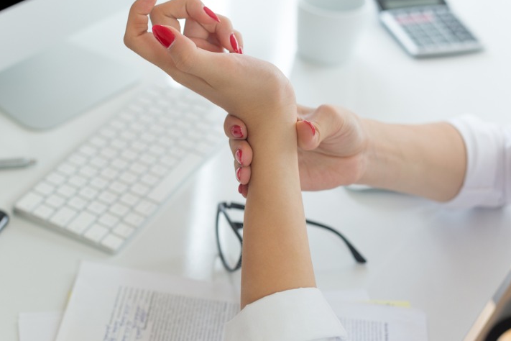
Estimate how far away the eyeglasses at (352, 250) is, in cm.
75.6
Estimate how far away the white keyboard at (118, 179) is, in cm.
82.2
